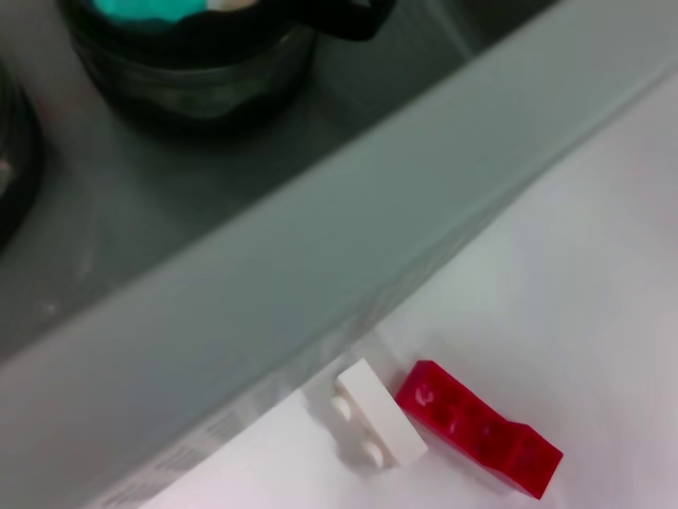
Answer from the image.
Q: Give me the direct distance from the surface at (398, 28) to the white block located at (378, 417). Tell me briefly.
A: Best guess: 13.9 cm.
Q: Relative to the camera, is the surface at (671, 311) nearer than the dark round vessel located at (191, 63)?
A: No
Q: What's the distance from my viewpoint to the white block located at (378, 417)? Tell me briefly.
A: 18.0 cm.
Q: Depth-wise, how much farther is the surface at (491, 258) than the surface at (350, 386)? Tell me briefly.
A: Roughly 3.0 cm.
Q: Looking at this photo, is the surface at (284, 444) or the surface at (447, 46) farther from where the picture was taken? Tell me briefly.
A: The surface at (447, 46) is further.
Q: Find the distance between the surface at (398, 28) and the camera. Tell me briefly.
A: I'd estimate 23.4 cm.
